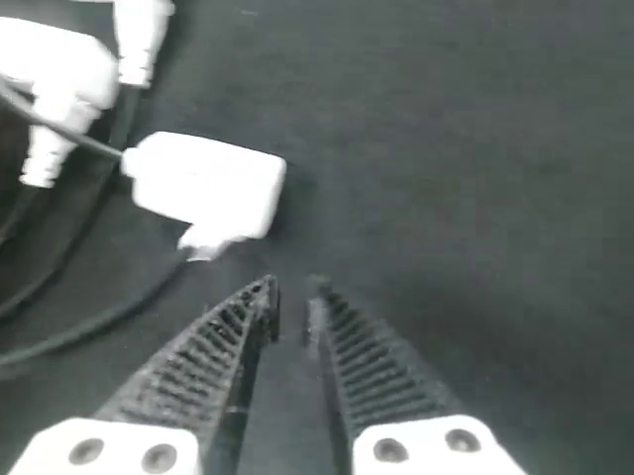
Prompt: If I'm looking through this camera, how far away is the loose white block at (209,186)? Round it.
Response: 16 centimeters

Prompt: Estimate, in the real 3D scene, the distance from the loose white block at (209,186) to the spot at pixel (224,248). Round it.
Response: 3 centimeters

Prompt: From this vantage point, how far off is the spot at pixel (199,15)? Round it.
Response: 20 centimeters

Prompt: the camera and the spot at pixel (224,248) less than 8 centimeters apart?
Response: nope

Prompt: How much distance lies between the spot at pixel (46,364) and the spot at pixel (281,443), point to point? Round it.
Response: 10 centimeters

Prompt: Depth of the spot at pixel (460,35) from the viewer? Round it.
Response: 19 centimeters

